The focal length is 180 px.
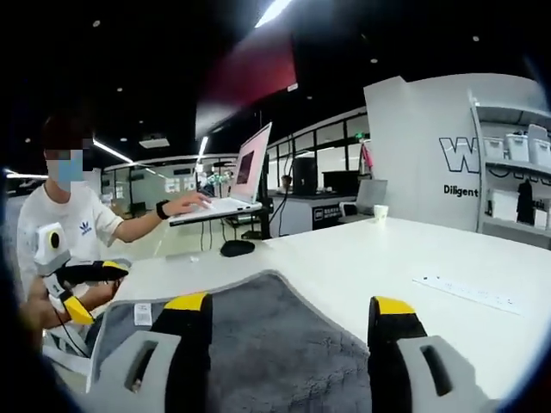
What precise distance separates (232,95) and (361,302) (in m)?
0.688

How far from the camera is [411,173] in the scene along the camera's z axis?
6.582 ft

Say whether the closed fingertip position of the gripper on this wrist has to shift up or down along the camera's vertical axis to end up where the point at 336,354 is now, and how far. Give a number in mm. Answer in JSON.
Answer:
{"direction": "down", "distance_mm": 100}

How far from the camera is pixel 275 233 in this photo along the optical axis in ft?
9.673

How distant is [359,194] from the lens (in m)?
2.411

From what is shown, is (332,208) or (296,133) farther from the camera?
(296,133)

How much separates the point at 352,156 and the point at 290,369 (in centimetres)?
398.8

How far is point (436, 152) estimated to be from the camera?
5.556 feet

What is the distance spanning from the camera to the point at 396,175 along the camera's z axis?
85.66 inches

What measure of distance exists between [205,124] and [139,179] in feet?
18.870

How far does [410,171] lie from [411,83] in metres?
1.431

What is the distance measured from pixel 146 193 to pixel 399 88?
6758 millimetres

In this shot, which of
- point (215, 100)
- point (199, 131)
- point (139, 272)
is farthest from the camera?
point (199, 131)

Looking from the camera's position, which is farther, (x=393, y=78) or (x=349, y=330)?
(x=393, y=78)

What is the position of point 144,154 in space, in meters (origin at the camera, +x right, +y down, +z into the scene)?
(-4.540, -1.979, 4.323)

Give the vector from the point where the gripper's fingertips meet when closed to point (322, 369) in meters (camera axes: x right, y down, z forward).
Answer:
(0.027, 0.104, 0.008)

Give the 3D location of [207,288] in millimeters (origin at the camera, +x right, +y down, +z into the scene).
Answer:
(-149, 141, 310)

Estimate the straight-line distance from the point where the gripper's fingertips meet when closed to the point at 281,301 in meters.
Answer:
0.161

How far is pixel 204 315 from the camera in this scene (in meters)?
0.079

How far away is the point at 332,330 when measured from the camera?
0.195 meters

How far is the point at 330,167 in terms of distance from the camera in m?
4.182

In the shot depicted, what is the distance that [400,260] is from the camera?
0.394 meters

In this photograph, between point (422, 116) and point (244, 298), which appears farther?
point (422, 116)

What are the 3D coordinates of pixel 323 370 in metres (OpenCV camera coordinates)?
(0.040, 0.160, 0.134)

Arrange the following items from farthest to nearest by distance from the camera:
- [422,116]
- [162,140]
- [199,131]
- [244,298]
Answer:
1. [162,140]
2. [422,116]
3. [199,131]
4. [244,298]

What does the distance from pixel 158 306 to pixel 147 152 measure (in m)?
6.312

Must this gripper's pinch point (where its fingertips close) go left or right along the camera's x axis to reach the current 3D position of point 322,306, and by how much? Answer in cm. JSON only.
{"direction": "right", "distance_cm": 4.8}
